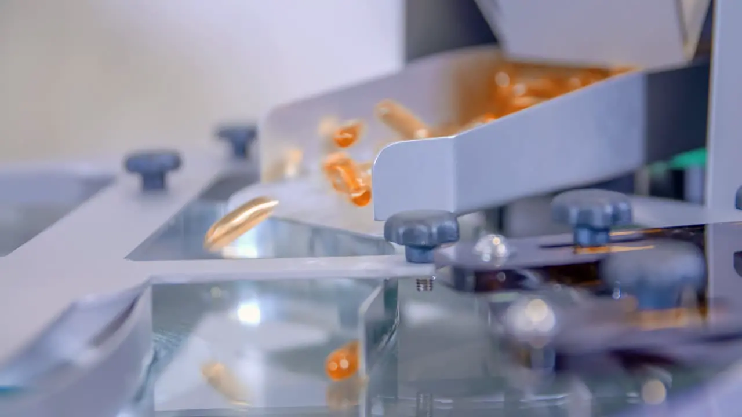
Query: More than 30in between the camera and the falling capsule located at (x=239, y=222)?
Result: no
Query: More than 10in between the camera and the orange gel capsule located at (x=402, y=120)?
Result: yes
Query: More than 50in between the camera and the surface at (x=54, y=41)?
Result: no
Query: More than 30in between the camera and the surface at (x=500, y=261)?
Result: no
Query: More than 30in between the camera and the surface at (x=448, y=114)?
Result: no
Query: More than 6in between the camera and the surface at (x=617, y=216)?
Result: yes
